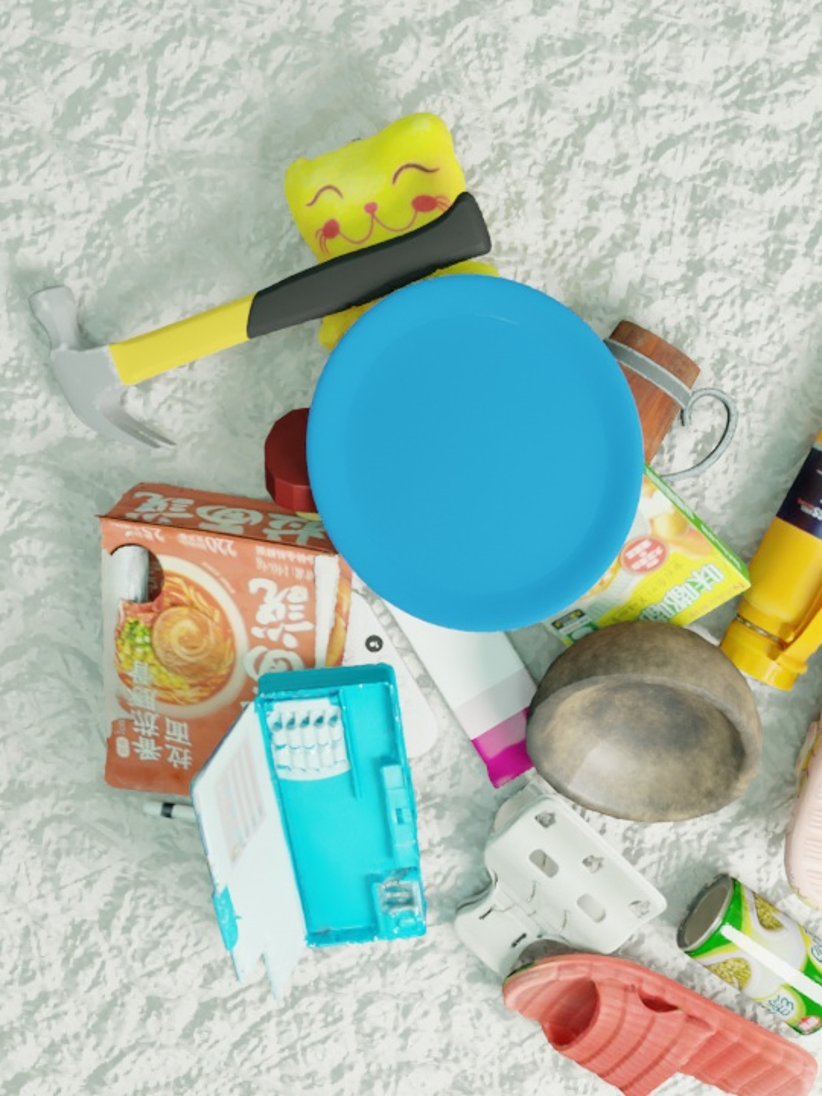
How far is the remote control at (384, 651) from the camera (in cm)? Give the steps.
Edges: (349, 608), (433, 746)
Physical span across the view ≈ 11.7 cm
Span in the image = √((433 - 349)² + (746 - 608)²) = 162 px
Focal length ≈ 1400 px
Depth = focal length · physical span / span in the image = 1400 · 11.7 / 162 = 101.1 cm
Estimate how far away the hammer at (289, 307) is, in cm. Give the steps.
Edges: (50, 351), (491, 248)
Physical span across the view ≈ 29.5 cm
Span in the image = √((491 - 50)² + (351 - 248)²) = 453 px
Depth = focal length · physical span / span in the image = 1400 · 29.5 / 453 = 91.2 cm
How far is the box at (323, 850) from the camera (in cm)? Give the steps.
Edges: (286, 670), (286, 991)
Physical span across the view ≈ 21.7 cm
Span in the image = 991 - 670 = 321 px
Depth = focal length · physical span / span in the image = 1400 · 21.7 / 321 = 94.6 cm
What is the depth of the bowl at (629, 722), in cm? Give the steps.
Edges: (526, 723), (760, 723)
Physical span across the view ≈ 16.3 cm
Span in the image = 760 - 526 = 234 px
Depth = focal length · physical span / span in the image = 1400 · 16.3 / 234 = 97.5 cm
